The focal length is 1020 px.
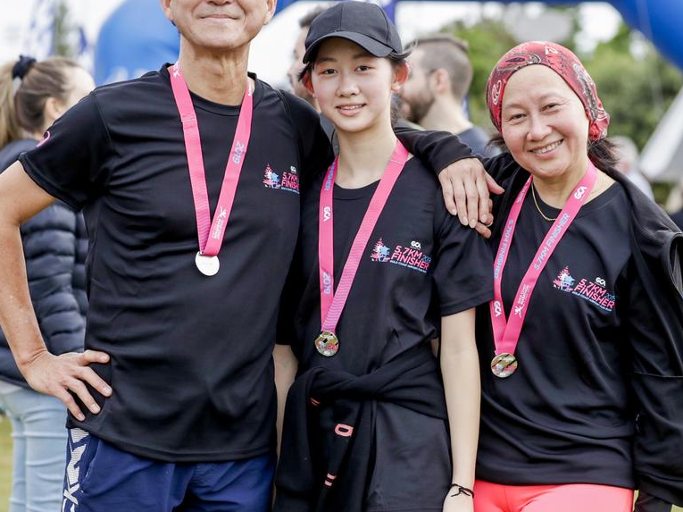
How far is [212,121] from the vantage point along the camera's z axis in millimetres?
2462

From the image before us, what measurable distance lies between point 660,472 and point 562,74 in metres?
0.99

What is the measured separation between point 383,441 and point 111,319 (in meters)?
0.70

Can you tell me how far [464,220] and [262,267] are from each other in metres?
0.50

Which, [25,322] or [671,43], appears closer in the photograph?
[25,322]

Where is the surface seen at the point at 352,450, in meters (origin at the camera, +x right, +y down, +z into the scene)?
(0.03, 0.46, 2.43)

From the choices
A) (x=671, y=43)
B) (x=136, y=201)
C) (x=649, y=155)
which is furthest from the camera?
(x=649, y=155)

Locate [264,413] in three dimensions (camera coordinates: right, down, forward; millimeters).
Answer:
(-188, 384, 2500)

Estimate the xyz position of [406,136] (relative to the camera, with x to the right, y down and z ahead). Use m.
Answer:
(0.17, -0.32, 2.71)

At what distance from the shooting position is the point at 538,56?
8.20 ft

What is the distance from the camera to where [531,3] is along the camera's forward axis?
11173mm

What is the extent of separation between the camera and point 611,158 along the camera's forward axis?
272cm

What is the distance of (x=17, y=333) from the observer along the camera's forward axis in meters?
2.58

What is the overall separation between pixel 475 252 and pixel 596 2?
31.3 ft

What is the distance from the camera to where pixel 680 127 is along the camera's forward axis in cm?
2284

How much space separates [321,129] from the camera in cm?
278

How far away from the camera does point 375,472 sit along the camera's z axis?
2402 mm

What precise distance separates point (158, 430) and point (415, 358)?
627 millimetres

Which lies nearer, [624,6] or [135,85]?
[135,85]

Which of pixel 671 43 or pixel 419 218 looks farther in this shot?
pixel 671 43

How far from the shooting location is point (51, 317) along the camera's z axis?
345cm

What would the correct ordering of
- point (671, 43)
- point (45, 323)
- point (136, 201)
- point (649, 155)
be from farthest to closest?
point (649, 155)
point (671, 43)
point (45, 323)
point (136, 201)

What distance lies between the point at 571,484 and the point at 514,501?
14 centimetres
